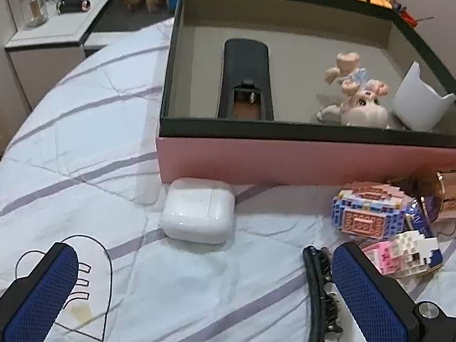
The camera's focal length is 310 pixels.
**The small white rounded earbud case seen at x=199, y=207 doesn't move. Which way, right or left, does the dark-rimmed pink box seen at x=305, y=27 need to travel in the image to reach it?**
left

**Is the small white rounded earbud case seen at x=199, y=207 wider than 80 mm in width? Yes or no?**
no

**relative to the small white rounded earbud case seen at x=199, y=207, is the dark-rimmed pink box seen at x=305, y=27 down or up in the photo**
up

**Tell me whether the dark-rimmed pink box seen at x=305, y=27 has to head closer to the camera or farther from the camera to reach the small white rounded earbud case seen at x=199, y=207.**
closer

